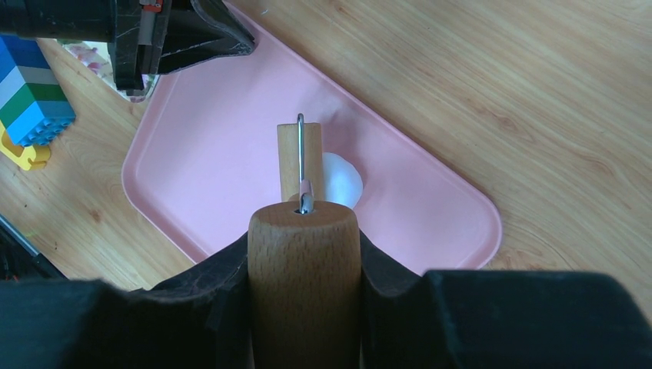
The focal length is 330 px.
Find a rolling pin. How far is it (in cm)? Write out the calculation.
Position in the image: (304, 261)
Endpoints: (248, 242), (359, 241)
Size in the image = √((359 − 248)² + (242 − 241)²) = 111 px
Real size ≈ 2.7 cm
Distance = focal length × real size / size in the image = 330 × 2.7 / 111 = 8.0 cm
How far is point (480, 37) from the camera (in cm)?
22.1
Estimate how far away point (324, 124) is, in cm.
26.7
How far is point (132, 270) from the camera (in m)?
0.379
